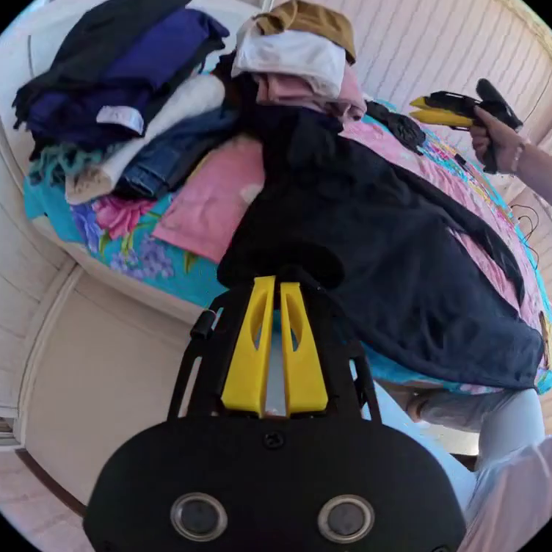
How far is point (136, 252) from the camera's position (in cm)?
28.3

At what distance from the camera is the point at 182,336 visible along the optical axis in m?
0.72

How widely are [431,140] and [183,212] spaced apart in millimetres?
1593

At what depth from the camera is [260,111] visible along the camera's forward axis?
33.3 cm

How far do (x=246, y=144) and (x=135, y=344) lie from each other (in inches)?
30.67

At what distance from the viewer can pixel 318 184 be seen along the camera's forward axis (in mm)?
293

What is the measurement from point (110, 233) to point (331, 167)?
15.12 inches

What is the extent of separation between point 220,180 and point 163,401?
2.449ft

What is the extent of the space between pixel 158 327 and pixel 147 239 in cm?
57.6

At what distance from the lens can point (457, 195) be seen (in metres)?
0.56

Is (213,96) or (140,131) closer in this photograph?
(140,131)

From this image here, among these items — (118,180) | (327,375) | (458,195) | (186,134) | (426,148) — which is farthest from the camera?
(426,148)

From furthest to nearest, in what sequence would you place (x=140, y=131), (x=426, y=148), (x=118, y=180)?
(x=426, y=148), (x=118, y=180), (x=140, y=131)

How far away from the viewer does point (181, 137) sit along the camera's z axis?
28.2 centimetres

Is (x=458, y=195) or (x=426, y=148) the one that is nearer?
(x=458, y=195)

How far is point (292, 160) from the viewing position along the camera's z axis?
0.981 ft

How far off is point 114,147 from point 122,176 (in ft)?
0.17

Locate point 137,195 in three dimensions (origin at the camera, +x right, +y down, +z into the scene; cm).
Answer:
(-21.7, -12.5, 26.8)

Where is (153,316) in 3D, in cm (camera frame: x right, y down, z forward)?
(-48.6, 15.7, 73.2)

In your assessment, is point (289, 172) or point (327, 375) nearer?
point (327, 375)

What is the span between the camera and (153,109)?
0.576ft

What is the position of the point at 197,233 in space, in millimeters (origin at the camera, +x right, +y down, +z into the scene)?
(-107, -57, 267)

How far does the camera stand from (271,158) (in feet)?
1.06
